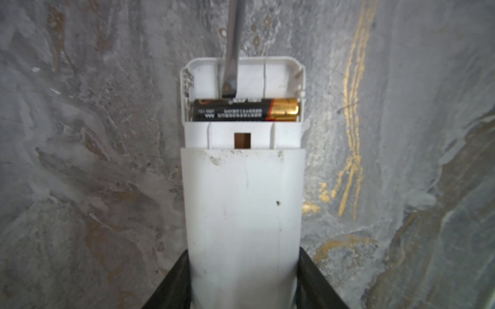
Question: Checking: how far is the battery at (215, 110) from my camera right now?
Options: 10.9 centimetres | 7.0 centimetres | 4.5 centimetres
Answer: 7.0 centimetres

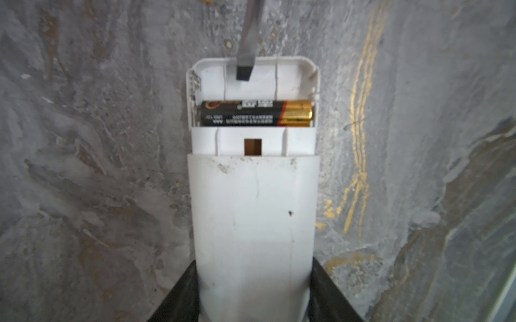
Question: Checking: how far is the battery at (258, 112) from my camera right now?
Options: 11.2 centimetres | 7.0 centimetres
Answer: 7.0 centimetres

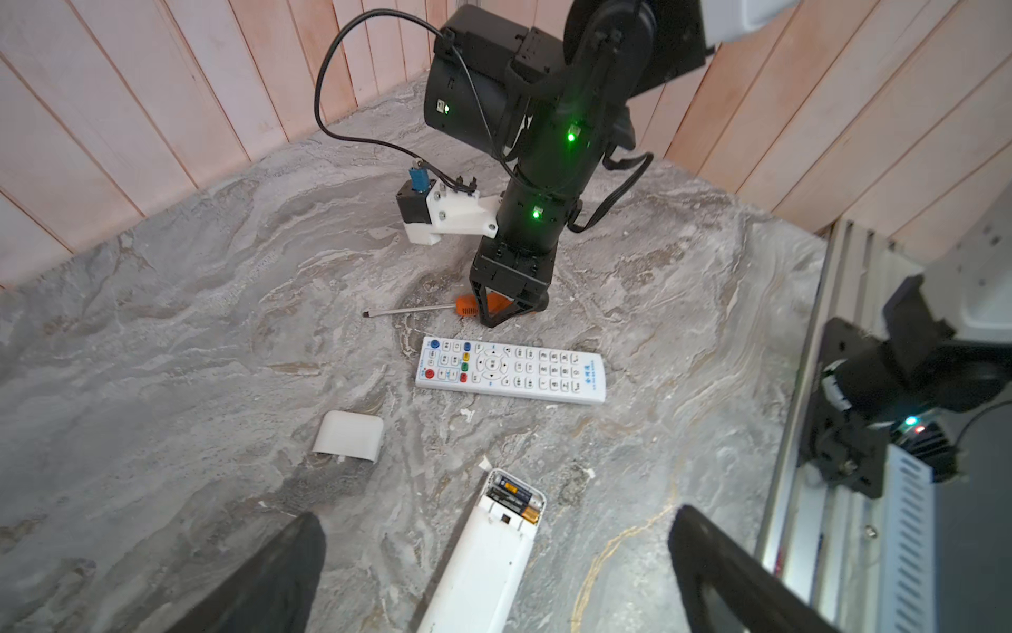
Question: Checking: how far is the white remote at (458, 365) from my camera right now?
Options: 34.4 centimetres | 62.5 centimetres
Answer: 34.4 centimetres

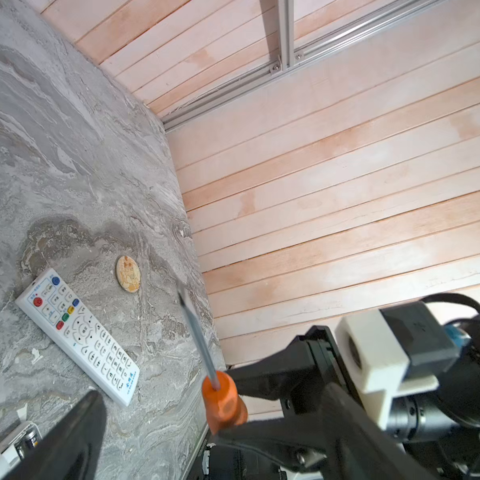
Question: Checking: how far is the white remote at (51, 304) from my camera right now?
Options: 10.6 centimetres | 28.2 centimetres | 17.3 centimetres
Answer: 28.2 centimetres

